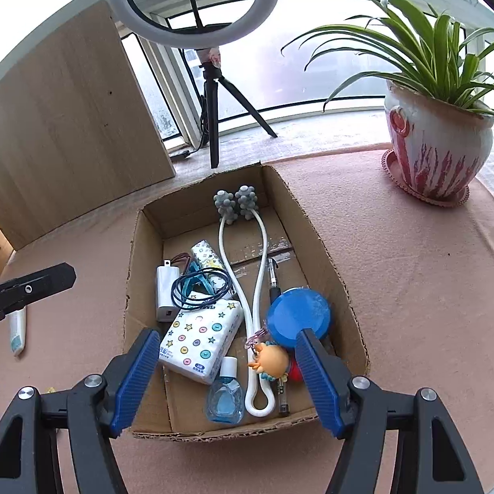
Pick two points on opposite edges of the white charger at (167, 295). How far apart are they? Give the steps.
Physical size ≈ 5.8 cm
Edges: (167, 263), (167, 321)
Size in pixels = 321 - 263 = 58 px
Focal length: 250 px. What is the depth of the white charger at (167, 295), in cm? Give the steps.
Depth = focal length * physical size / size in pixels = 250 * 5.8 / 58 = 25.0 cm
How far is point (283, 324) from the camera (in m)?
0.176
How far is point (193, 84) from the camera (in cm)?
40.5
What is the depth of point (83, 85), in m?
0.300
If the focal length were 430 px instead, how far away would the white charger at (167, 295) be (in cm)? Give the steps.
Depth = focal length * physical size / size in pixels = 430 * 5.8 / 58 = 43.0 cm
